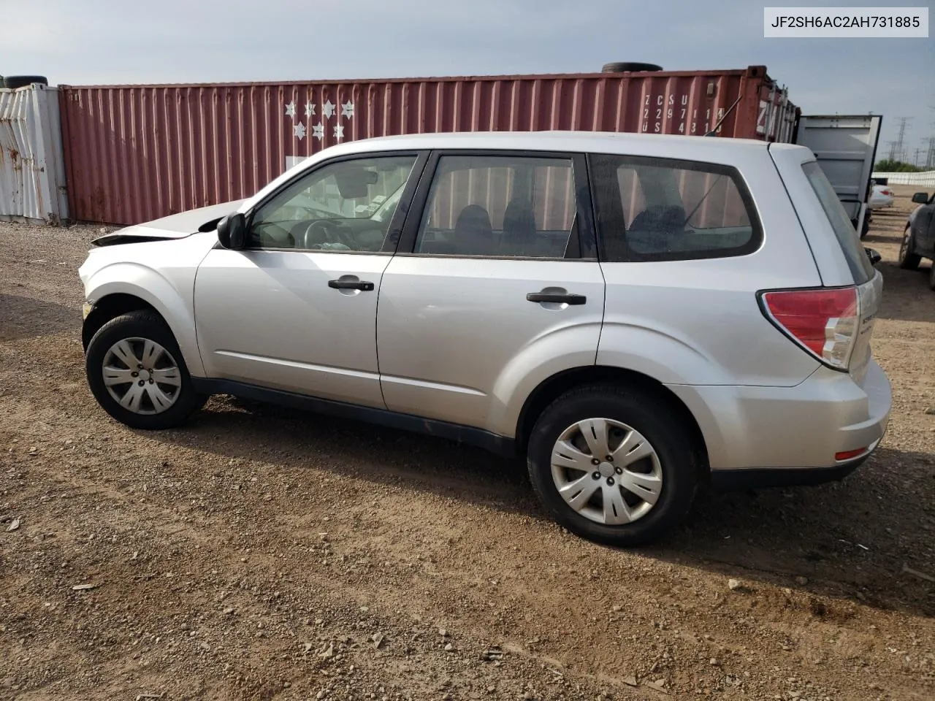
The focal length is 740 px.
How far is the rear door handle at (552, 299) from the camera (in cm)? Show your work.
Edge pixels: (526, 296), (586, 300)
Real span ≈ 25.5 cm
Apparent span = √((586 − 526)² + (300 − 296)²) = 60 px
Distance from the camera = focal length × real span ÷ apparent span = 740 × 25.5 ÷ 60 = 314.5 cm
